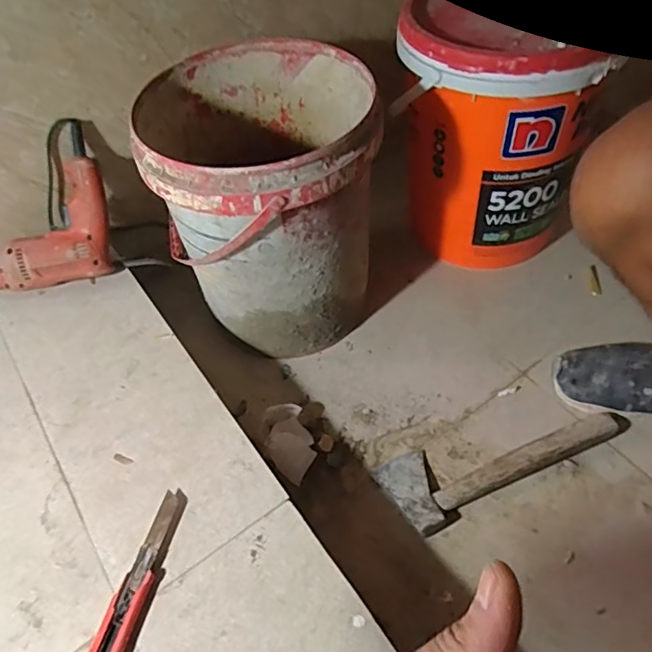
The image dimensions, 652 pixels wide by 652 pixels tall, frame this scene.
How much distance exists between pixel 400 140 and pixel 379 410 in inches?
20.42

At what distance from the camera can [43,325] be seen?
80.8 centimetres

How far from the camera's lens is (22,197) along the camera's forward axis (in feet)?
2.716

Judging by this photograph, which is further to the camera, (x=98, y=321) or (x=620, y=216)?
(x=98, y=321)

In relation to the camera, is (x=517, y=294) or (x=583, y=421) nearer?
(x=583, y=421)

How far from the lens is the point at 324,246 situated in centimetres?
72.2

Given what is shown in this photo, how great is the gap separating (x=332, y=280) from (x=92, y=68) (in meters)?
0.463

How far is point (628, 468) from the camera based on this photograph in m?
0.722

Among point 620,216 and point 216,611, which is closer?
point 620,216

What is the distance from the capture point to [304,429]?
2.512ft

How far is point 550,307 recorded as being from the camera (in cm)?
90.9

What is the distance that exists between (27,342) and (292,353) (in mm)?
386

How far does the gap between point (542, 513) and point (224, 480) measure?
1.320 feet

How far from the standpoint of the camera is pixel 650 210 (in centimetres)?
44.5

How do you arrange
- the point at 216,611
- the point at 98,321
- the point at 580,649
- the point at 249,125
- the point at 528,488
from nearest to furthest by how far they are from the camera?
1. the point at 216,611
2. the point at 580,649
3. the point at 528,488
4. the point at 98,321
5. the point at 249,125

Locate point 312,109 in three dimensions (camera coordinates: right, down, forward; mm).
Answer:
(-21, -332, 843)

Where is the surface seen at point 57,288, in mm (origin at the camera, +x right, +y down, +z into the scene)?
(-412, -58, 842)

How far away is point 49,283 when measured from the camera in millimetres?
833

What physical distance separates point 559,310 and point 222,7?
71.3cm

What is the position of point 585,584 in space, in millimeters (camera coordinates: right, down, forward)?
(302, 301, 640)

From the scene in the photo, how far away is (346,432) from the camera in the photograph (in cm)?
79.0

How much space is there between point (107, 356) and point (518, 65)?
65.2cm

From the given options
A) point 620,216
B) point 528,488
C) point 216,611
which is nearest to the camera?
point 620,216
